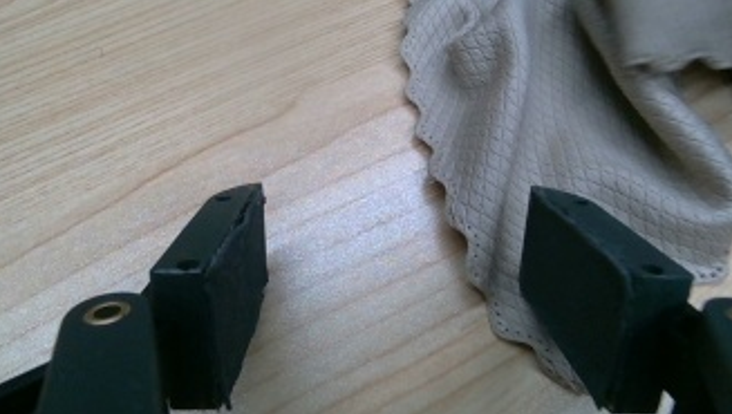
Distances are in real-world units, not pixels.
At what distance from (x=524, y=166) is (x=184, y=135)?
8.5 centimetres

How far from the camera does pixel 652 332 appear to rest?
2.55 inches

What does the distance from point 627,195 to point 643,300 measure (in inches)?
1.77

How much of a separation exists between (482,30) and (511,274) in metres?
0.07

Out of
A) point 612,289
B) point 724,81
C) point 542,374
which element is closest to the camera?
point 612,289

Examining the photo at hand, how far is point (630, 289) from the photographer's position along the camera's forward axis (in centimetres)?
6.4

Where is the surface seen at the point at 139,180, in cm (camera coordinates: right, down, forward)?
(-5.6, -0.7, 11.9)

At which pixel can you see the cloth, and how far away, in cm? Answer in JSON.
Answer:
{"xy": [565, 117], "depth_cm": 11.1}

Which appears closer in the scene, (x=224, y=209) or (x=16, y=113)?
(x=224, y=209)

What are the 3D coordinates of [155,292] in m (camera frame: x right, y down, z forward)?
(-0.029, 0.012, 0.066)

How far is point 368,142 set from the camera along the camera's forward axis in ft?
0.42

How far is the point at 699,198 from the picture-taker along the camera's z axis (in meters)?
0.10

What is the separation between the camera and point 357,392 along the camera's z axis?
0.10 m

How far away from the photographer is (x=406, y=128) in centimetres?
12.9

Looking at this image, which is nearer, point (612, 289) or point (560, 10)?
point (612, 289)

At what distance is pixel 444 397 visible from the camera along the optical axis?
98mm

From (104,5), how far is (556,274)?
0.503 ft

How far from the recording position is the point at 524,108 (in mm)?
107
